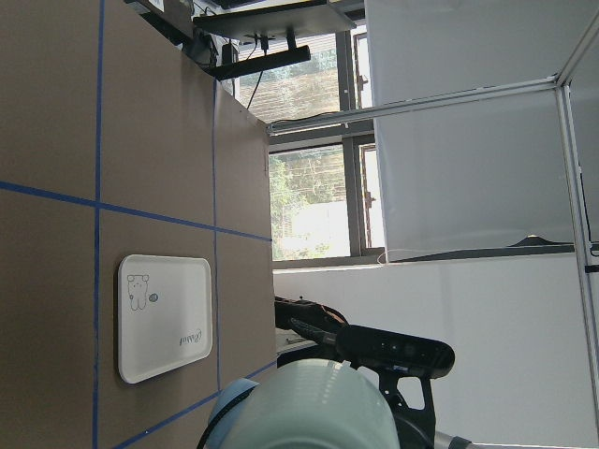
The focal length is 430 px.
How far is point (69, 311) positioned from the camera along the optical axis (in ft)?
2.11

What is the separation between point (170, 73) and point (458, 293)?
5.703ft

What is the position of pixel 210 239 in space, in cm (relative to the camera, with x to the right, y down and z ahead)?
(-21.9, 3.3, 106.5)

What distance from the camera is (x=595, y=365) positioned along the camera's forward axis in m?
1.21

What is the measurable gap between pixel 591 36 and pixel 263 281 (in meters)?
1.06

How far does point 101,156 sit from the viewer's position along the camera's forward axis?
2.407ft

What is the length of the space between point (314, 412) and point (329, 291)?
2.17 m

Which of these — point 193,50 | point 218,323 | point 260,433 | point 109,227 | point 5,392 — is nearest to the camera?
point 260,433

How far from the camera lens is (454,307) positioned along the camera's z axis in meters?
2.15

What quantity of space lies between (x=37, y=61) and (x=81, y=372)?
1.521 ft

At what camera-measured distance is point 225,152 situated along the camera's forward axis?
118.0cm

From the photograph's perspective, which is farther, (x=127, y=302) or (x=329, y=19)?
(x=329, y=19)

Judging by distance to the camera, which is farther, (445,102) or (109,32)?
(445,102)

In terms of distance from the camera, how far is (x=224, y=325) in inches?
43.20

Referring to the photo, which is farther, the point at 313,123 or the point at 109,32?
the point at 313,123

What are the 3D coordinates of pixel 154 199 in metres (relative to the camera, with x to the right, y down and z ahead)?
(-0.288, -0.053, 0.867)

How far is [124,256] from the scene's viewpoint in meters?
0.77

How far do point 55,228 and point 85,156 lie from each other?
5.28 inches

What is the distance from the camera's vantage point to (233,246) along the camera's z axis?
118.6 centimetres

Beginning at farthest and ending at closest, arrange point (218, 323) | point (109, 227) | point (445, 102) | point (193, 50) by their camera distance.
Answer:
point (445, 102) > point (193, 50) > point (218, 323) > point (109, 227)

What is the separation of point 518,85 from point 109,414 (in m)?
1.30

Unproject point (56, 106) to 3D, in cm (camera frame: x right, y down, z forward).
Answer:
(-36.4, -18.0, 64.9)

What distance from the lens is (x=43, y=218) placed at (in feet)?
2.01
